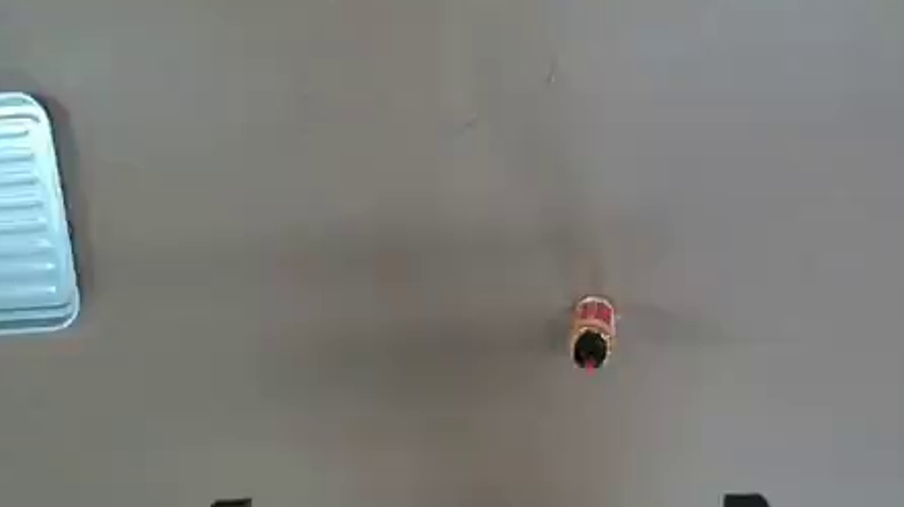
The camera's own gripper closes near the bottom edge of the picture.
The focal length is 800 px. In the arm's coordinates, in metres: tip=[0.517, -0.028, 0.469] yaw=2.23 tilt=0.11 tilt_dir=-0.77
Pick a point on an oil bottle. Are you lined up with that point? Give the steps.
Oil bottle: at (590, 332)
Where the gripper would land: (595, 215)
Offset right in the picture ≈ -0.002 m
Offset up in the picture ≈ -0.076 m
Picture right, in the arm's axes = (cos(yaw), sin(yaw)) = (cos(2.23), sin(2.23)) = (-0.612, 0.790)
Picture up, in the arm's axes = (-sin(yaw), cos(yaw)) = (-0.790, -0.612)
Move = offset right * picture right + offset up * picture up = -0.002 * (-0.612, 0.790) + (-0.076) * (-0.790, -0.612) = (0.061, 0.045) m
New position = tip + move = (0.517, -0.028) + (0.061, 0.045) = (0.578, 0.017) m
Length of the move = sqrt(0.061^2 + 0.045^2) = 0.076 m
Lined up (within 0.02 m)? 0.076 >= 0.02, so no
